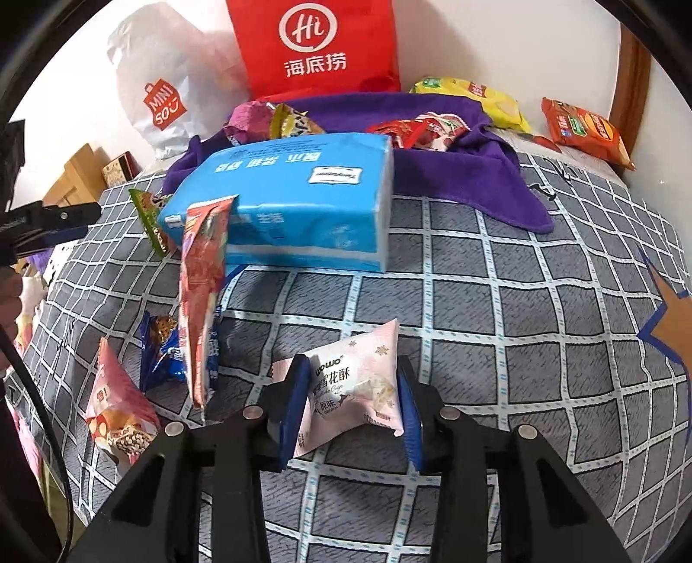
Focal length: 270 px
Prompt: Depth of the point at (292, 200) from the viewer in cm? Number only.
Response: 13

Prompt: Who is nearer to the camera, the point at (405, 297) or the point at (346, 511)?
Response: point at (346, 511)

Prompt: Depth of the point at (514, 214) minus depth of the point at (424, 518) in cm? Number only.
Response: 9

Prompt: Please tell me whether the point at (341, 108) or the point at (569, 192) is farther from the camera.
Response: point at (341, 108)

